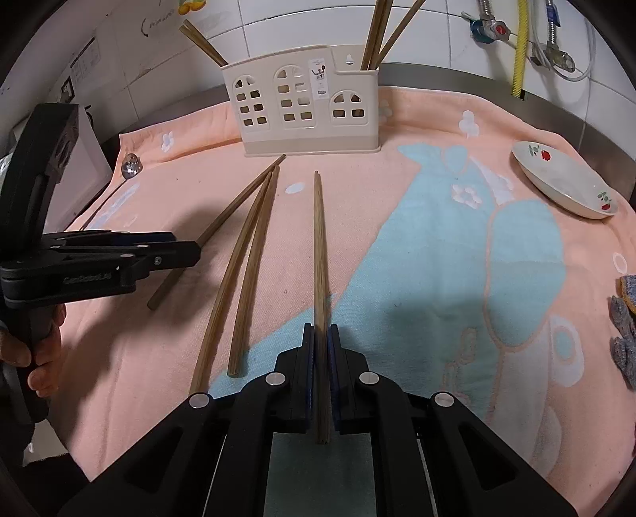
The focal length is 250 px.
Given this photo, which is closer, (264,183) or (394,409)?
(394,409)

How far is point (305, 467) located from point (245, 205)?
218 millimetres

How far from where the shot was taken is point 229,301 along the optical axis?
15.3cm

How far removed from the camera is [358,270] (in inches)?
6.20

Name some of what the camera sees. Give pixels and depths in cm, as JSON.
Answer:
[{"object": "chopstick", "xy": [320, 238], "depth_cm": 17.7}]

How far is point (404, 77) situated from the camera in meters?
0.26

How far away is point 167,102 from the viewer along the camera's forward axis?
35.8cm

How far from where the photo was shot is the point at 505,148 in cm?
25.6

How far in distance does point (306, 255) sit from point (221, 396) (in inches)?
4.22

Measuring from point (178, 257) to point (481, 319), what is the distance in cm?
19.8

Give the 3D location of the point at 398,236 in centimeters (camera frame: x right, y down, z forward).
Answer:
(6.0, -2.5, 17.3)

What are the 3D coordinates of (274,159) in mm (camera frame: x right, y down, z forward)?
(-55, -146, 295)

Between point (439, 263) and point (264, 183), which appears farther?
point (264, 183)

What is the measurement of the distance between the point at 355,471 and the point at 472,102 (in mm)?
444

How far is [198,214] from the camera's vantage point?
0.23 meters

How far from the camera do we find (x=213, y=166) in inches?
12.43

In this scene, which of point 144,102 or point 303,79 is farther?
point 144,102

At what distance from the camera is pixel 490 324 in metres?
0.12
